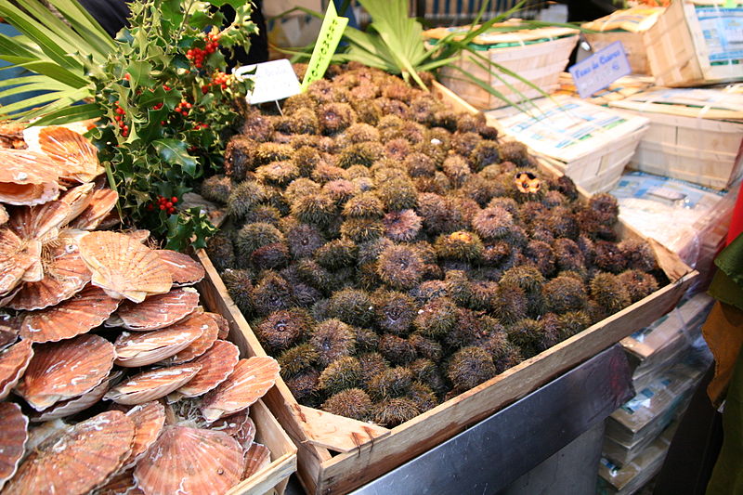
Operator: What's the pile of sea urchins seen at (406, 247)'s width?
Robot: 18.2 inches
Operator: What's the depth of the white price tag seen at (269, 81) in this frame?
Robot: 45.6 inches
